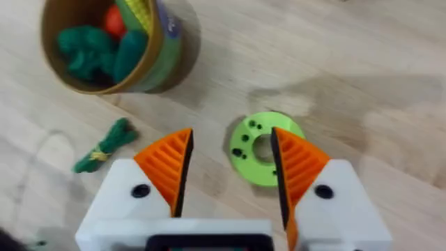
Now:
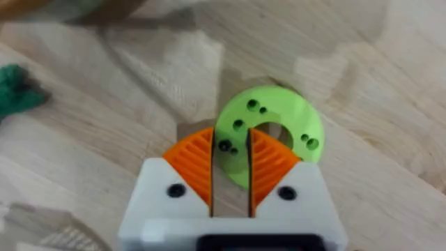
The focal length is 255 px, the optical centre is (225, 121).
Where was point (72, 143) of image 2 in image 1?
hidden
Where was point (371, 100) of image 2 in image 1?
[342, 113]
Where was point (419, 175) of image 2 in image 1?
[404, 170]
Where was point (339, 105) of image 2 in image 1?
[318, 119]
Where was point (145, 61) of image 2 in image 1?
[189, 106]
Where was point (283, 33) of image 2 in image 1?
[268, 78]
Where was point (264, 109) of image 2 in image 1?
[260, 126]
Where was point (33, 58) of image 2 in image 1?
[132, 113]
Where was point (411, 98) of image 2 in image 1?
[374, 108]
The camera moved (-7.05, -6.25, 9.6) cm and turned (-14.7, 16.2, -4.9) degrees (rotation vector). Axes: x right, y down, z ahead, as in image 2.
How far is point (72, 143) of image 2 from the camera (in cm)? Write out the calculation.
Same point in image 1: hidden, so can't triangulate
Estimated depth: about 21.9 cm
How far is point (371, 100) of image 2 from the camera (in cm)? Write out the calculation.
Same point in image 1: (342, 113)
Lens distortion: small
With the camera's turn undone = (342, 113) rotated by (14.7, -16.2, 4.9) degrees = (268, 55)
Disparity in x = 268 - 371 = -103 px
Pixels from centre = 268 - 225 = 43 px
Depth = (focal length * move right - pixels from centre * move ahead) / disparity = (255 * (-7.05) - 43 * 9.6) / (-103) = (-1797.75 - 412.8) / (-103) = -2210.55 / (-103) = 21.5 cm
